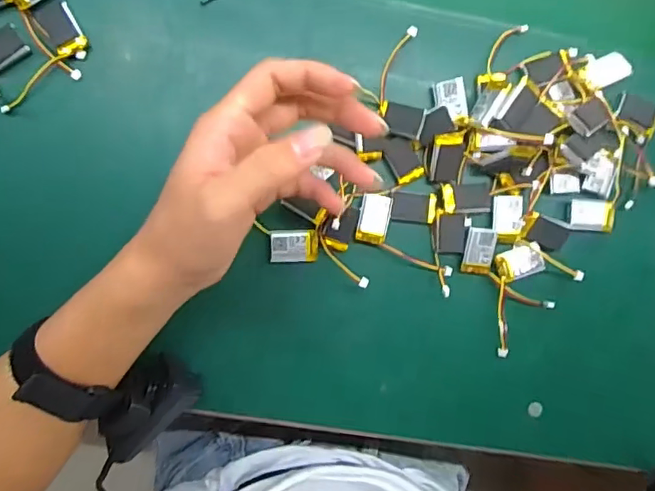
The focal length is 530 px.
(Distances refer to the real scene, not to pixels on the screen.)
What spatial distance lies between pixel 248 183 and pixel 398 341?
20.1cm

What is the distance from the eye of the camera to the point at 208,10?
0.355 metres

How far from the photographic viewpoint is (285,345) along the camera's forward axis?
0.376 meters

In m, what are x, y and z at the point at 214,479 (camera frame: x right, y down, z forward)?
(-0.100, 0.206, 0.464)

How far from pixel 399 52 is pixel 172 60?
156mm

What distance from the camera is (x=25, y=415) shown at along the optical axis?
30.4 cm

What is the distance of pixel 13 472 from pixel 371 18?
0.368 metres

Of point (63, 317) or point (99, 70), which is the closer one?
point (63, 317)

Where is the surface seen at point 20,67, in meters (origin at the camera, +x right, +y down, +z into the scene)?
(-0.203, -0.118, 0.341)

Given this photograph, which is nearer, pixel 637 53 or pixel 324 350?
pixel 324 350

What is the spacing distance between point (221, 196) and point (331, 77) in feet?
0.283

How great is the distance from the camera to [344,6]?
1.195 feet

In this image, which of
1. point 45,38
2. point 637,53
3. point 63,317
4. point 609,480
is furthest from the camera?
point 609,480

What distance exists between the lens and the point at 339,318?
380 millimetres

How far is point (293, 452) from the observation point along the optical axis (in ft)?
1.520

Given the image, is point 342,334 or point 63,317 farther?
point 342,334

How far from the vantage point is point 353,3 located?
0.364m

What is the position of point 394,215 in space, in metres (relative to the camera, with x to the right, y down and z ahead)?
(0.046, -0.020, 0.367)

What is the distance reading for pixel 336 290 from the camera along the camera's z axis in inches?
14.80

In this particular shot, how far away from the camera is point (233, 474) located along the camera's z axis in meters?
0.459

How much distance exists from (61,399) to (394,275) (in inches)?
8.84

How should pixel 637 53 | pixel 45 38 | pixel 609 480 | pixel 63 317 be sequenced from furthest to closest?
1. pixel 609 480
2. pixel 637 53
3. pixel 45 38
4. pixel 63 317

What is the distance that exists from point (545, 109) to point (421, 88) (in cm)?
8.2
